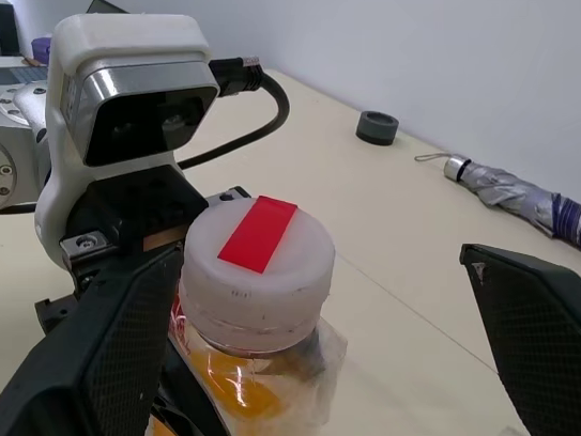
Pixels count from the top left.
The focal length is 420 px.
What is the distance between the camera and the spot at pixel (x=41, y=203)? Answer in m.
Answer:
Approximately 0.159 m.
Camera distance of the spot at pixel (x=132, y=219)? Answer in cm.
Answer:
Looks like 14.0 cm.
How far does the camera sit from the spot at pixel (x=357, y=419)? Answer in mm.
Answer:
I'd say 262 mm.
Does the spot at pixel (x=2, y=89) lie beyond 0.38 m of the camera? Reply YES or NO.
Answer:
NO
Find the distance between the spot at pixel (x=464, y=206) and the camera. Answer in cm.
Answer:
Around 53.2 cm.
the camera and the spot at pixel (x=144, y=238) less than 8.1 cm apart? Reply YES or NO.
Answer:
NO
